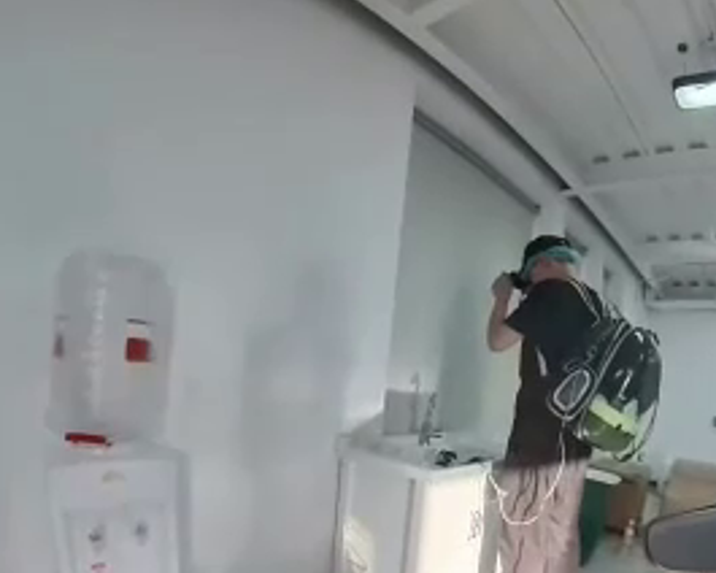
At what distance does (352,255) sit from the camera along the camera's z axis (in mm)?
1742

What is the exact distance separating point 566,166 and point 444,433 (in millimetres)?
2111

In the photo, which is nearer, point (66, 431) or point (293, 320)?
point (66, 431)

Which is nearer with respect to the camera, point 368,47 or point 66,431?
point 66,431

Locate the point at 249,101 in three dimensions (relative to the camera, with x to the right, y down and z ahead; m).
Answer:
(-0.392, -0.684, 1.524)

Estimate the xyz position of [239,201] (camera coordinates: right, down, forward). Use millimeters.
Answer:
(-406, -301, 1457)

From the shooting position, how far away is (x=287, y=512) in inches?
54.33

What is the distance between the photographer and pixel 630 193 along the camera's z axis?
319.1 centimetres

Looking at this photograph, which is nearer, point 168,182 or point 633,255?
point 168,182

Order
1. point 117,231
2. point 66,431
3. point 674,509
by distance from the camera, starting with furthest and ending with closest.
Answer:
1. point 674,509
2. point 117,231
3. point 66,431

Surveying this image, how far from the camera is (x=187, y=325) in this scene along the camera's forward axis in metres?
1.29

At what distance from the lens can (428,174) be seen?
233.5 cm

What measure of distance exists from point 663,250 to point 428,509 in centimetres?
418.7

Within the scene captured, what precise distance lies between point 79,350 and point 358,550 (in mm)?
1223

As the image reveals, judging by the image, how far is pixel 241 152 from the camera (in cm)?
148.7

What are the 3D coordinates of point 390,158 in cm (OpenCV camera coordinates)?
(14.1, -59.5, 194.4)

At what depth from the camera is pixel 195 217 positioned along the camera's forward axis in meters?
1.36

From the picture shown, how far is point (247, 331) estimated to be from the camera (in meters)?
1.41

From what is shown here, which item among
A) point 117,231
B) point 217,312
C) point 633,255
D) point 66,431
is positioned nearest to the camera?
point 66,431

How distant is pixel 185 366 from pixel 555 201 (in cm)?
291.0

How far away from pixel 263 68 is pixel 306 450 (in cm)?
146.2

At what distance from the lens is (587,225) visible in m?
3.46

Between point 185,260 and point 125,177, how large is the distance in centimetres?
31.6
